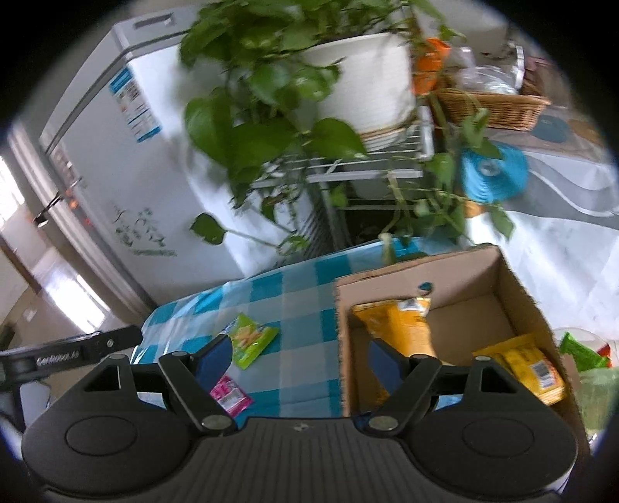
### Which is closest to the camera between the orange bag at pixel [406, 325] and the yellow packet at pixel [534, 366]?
yellow packet

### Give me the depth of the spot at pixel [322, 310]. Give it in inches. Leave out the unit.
15.2

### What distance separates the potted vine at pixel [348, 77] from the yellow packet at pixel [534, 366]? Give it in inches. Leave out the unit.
13.2

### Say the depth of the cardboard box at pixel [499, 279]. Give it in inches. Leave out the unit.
10.7

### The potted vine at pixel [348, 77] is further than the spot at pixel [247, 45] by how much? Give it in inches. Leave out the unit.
2.4

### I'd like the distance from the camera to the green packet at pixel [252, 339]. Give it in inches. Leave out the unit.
14.3

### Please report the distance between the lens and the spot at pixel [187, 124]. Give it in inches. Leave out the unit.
9.8

